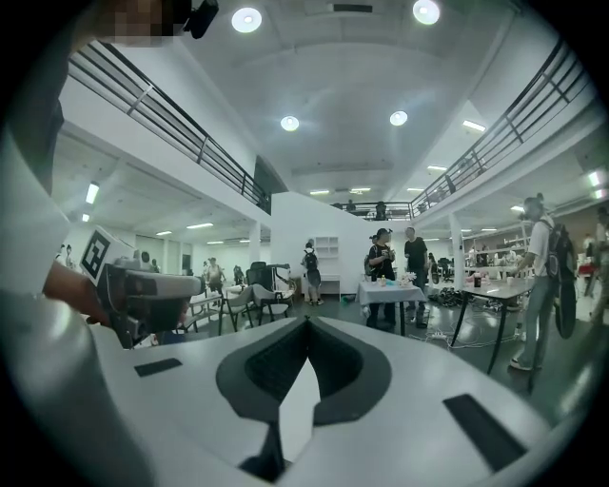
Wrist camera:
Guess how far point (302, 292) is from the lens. roughly 4.981m
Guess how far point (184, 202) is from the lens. roughly 2.999m
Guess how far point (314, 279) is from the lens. roughly 4.025m
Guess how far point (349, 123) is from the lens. roughly 4.587m
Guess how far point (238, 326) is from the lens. roughly 2.344m
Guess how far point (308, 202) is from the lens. roughly 5.304m
